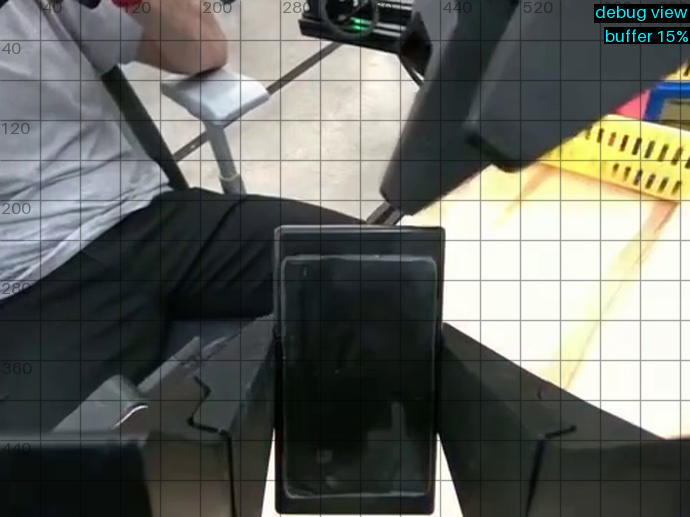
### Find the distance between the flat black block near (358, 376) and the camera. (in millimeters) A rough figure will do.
91

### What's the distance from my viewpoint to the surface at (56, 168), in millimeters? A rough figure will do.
623

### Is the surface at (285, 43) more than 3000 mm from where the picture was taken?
no

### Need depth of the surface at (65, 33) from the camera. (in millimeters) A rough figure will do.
627

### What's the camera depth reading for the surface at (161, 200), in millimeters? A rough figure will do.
717

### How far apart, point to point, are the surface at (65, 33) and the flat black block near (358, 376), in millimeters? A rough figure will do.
747

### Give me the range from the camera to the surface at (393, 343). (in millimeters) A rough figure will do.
91

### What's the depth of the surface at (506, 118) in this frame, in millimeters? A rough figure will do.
73

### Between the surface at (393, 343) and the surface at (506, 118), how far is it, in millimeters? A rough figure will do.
45

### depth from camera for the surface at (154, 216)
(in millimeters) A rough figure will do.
685

